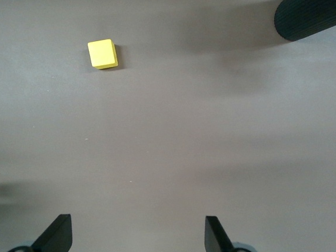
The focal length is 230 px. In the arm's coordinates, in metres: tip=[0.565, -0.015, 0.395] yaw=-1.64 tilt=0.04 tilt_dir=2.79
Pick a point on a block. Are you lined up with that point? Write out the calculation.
Block: pixel (102, 53)
Going straight down, the gripper lands at: (151, 137)
Gap right in the image ~ -0.099 m
Gap up in the image ~ 0.188 m
Image right, in the arm's axes = (cos(yaw), sin(yaw)) = (cos(-1.64), sin(-1.64)) = (-0.069, -0.998)
Image up, in the arm's axes = (-sin(yaw), cos(yaw)) = (0.998, -0.069)
Move = gap right * image right + gap up * image up = -0.099 * (-0.069, -0.998) + 0.188 * (0.998, -0.069) = (0.194, 0.086) m
New position = tip + move = (0.565, -0.015) + (0.194, 0.086) = (0.759, 0.071) m
Distance to move = sqrt(0.194**2 + 0.086**2) = 0.212 m
Lined up (within 0.02 m)? 0.212 >= 0.02, so no
